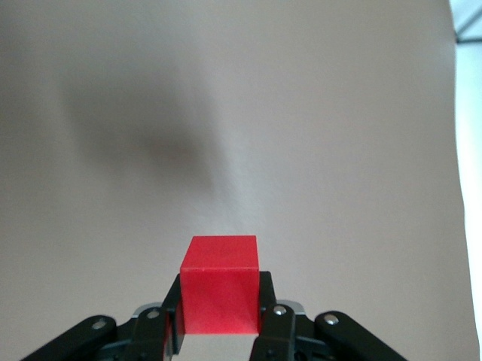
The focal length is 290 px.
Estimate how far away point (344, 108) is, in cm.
31.8
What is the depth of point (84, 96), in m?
0.279
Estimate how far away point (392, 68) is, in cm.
32.1
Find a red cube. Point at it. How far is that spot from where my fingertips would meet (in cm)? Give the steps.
Where the fingertips would meet: at (223, 287), depth ≈ 16.4 cm
Red cube: at (220, 268), depth ≈ 12.5 cm
Ahead = object depth - fingertip depth = 12.5 - 16.4 = -3.9 cm
Right of the fingertips ≈ 0.1 cm
Down from the fingertips ≈ -2.2 cm
Straight-line distance = sqrt(ahead^2 + right^2 + down^2) = sqrt((-3.9)^2 + 0.1^2 + (-2.2)^2) = 4.5 cm
